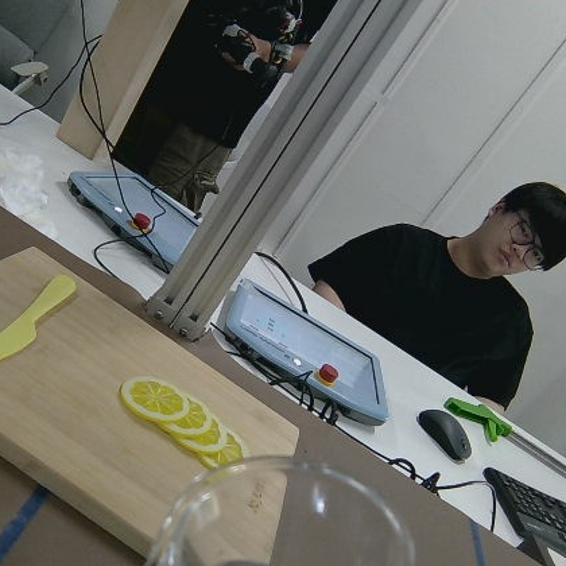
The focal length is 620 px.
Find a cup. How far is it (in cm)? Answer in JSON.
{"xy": [278, 538], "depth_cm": 16.7}
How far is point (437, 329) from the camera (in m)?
1.526
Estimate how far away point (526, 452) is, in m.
1.267
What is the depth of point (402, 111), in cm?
235.4
